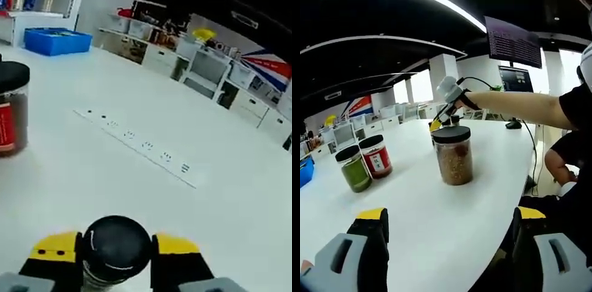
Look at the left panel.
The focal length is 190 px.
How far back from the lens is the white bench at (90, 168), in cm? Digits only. 28.1
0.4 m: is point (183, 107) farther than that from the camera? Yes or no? yes
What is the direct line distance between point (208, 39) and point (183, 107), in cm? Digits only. 177.5
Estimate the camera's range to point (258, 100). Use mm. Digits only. 1826
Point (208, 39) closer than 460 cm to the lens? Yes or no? yes
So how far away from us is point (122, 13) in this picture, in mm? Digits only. 2126
